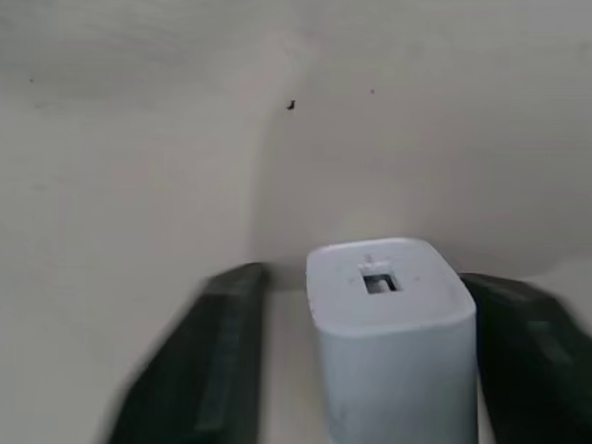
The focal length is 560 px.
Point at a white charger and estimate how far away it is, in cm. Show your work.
Location: (393, 311)
Edges: (325, 405), (475, 386)
Size in pixels = sqrt((475 - 325)**2 + (405 - 386)**2) = 151 px
Actual size ~ 2.2 cm
Distance = focal length * actual size / size in pixels = 560 * 2.2 / 151 = 8.2 cm
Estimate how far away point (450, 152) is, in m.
0.100
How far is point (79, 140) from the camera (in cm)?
9.6
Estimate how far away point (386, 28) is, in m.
0.094
